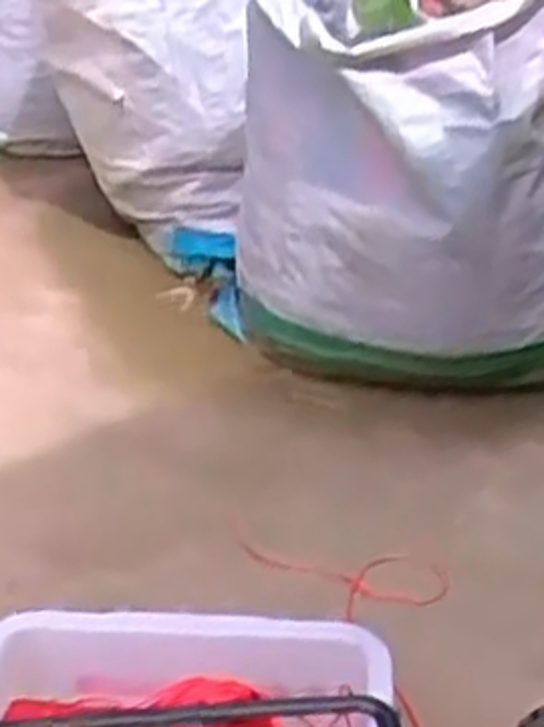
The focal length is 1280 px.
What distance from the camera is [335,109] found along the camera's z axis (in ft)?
3.968

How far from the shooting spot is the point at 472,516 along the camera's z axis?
1214mm

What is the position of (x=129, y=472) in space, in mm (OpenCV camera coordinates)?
(-146, 113, 1319)

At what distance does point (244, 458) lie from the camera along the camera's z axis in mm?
1336

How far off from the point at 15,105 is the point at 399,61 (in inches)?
37.27

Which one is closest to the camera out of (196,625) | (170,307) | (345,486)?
(196,625)

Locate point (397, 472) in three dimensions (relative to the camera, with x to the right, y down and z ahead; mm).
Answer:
(128, 111, 1293)

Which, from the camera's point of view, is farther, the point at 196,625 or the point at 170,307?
the point at 170,307

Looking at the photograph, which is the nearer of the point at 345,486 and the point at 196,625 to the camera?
the point at 196,625

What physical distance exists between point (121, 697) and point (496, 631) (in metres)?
0.351

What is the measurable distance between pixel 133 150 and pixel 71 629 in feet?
2.521

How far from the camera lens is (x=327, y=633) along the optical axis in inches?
38.02

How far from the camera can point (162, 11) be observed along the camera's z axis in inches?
58.15

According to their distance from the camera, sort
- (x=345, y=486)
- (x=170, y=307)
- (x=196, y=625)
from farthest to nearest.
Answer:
(x=170, y=307), (x=345, y=486), (x=196, y=625)

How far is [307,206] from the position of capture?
4.304 feet

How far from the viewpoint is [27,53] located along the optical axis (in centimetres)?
186.8

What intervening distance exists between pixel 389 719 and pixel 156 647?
197 millimetres

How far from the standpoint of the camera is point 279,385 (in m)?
1.422

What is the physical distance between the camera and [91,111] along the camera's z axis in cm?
159.1

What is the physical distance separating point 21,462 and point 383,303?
1.329 ft

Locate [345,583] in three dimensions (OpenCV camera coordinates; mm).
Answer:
(67, 202, 1160)

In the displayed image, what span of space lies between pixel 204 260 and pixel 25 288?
0.224 m
